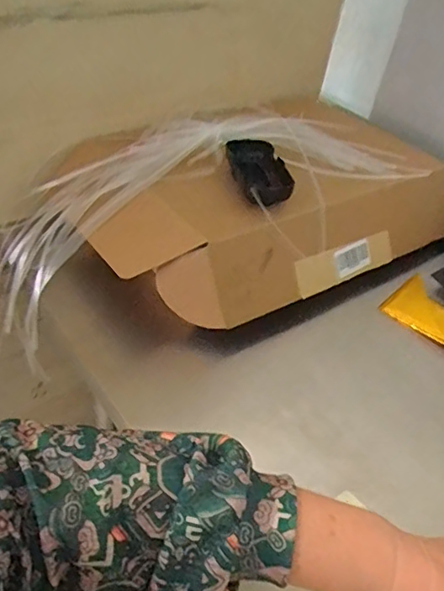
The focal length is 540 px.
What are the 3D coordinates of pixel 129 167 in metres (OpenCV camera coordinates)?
(-0.095, -0.131, 0.560)

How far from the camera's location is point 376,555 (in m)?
0.27

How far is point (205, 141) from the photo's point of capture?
0.58 meters

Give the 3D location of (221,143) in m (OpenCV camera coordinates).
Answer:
(0.000, -0.164, 0.589)

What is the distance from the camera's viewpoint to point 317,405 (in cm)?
46.7

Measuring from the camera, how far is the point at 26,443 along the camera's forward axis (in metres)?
0.28

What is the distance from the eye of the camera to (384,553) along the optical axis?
0.27 meters

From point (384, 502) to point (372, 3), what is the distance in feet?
2.27

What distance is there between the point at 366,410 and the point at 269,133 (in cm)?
31.3

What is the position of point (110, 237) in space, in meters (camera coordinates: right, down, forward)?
(-0.111, -0.057, 0.540)

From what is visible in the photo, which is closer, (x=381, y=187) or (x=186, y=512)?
(x=186, y=512)

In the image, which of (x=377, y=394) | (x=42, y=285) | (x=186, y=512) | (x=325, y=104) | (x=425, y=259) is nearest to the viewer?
(x=186, y=512)

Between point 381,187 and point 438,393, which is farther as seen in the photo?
point 381,187

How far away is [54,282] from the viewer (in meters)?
0.55

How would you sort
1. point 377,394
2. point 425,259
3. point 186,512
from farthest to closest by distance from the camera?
point 425,259
point 377,394
point 186,512

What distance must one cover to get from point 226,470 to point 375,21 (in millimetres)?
752

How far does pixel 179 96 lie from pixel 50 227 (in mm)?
250

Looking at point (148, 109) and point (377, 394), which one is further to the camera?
point (148, 109)

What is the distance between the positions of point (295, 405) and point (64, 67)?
41.6cm

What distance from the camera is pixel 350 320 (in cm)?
56.4

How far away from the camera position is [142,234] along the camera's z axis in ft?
1.78

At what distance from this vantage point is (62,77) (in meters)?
0.58

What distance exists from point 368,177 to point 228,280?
0.711ft
